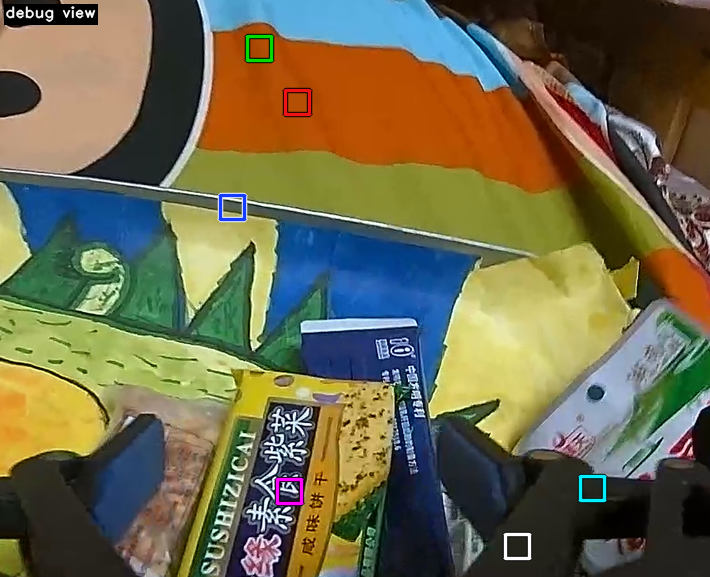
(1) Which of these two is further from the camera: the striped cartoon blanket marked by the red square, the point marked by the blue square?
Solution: The striped cartoon blanket marked by the red square
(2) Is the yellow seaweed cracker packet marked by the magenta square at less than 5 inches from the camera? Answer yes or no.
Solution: No
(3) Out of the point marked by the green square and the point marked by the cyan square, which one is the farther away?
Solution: The point marked by the green square
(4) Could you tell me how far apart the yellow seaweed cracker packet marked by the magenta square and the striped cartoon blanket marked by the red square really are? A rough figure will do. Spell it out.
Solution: Nine inches
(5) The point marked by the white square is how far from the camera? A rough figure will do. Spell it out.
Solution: Three inches
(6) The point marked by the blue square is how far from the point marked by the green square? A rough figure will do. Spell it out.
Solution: Five inches
